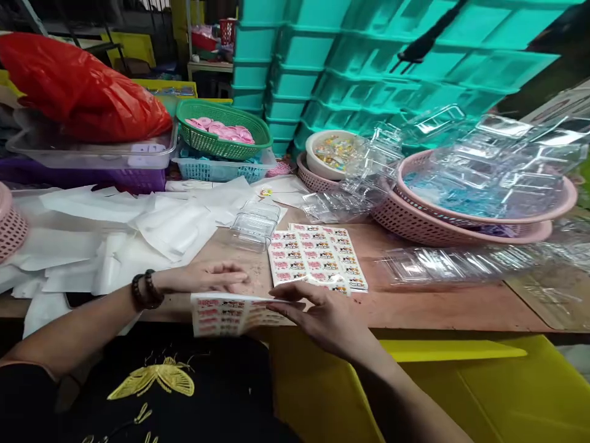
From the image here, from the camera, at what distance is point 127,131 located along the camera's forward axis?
1.075 feet

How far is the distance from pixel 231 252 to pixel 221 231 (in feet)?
0.23

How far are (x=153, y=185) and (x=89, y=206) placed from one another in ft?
0.63

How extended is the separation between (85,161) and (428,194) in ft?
2.56

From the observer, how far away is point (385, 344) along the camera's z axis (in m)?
0.39

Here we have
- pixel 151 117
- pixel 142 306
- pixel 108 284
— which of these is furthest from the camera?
pixel 151 117

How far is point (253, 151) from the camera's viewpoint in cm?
51.9

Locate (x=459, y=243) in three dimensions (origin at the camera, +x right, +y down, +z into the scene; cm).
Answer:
(35.0, 6.9, 60.5)

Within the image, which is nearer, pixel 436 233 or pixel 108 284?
pixel 108 284

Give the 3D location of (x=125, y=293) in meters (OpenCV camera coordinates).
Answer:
(-0.217, 0.129, 0.200)

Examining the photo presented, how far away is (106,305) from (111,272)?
0.430 feet

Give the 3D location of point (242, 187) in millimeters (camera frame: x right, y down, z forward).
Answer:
(-146, -128, 543)

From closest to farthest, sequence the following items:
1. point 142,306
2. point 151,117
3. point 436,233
point 142,306
point 151,117
point 436,233

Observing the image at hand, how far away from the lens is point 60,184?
294 mm

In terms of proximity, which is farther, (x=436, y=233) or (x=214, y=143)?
(x=436, y=233)

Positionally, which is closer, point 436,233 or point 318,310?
point 318,310

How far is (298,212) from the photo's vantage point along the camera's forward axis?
23.60 inches

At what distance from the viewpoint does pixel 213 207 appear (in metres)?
0.49

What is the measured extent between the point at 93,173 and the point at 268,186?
18.24 inches

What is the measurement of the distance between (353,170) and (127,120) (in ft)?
1.79

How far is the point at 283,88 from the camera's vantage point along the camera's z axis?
0.57 metres

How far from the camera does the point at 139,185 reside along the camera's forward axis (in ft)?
1.32

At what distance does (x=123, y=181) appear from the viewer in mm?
378
